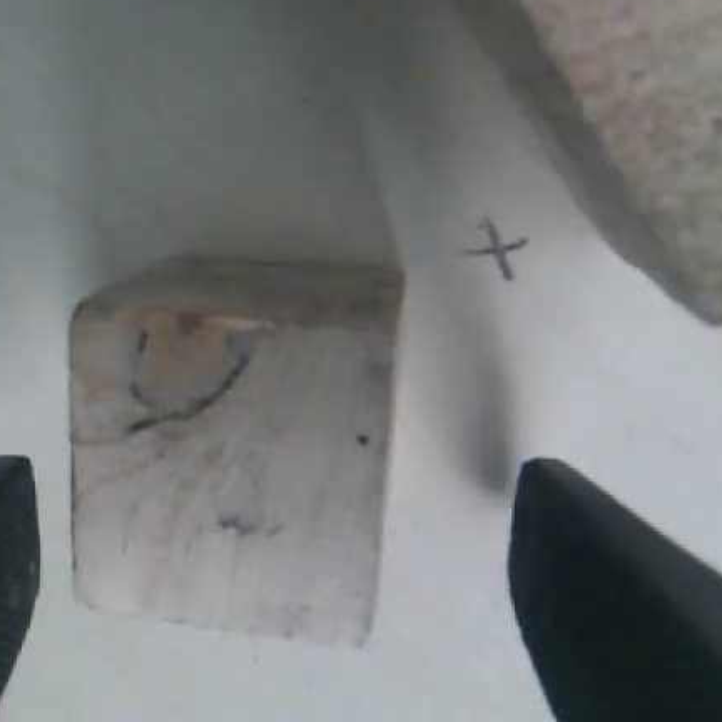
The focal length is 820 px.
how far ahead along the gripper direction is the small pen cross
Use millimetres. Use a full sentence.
The gripper's remaining advance to be level with the small pen cross is 17mm.
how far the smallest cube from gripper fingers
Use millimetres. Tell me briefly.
The smallest cube sits 25mm from the gripper's fingertips.
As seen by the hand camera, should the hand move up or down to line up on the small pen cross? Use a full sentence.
Pointing the TCP at the small pen cross means moving it in the image up.
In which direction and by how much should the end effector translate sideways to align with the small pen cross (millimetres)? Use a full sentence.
In the left-right direction, the small pen cross is displaced from the claw by 35mm right.
